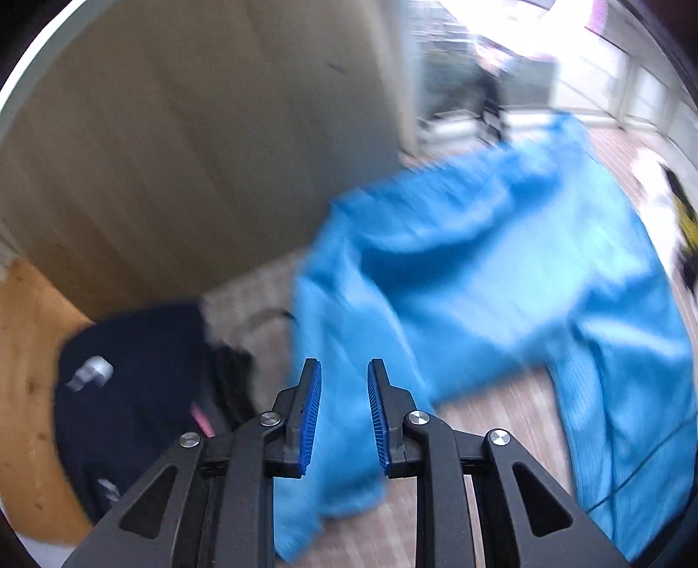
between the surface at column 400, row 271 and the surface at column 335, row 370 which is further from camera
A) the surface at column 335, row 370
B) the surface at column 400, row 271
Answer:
B
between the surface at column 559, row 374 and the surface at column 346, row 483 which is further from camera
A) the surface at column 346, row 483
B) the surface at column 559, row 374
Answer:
B
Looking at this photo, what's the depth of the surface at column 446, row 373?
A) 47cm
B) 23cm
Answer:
B
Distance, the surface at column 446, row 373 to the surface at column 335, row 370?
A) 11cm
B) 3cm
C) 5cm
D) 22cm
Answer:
A
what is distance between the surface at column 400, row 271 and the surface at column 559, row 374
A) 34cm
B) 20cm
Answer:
B
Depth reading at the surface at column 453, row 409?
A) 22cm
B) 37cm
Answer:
A
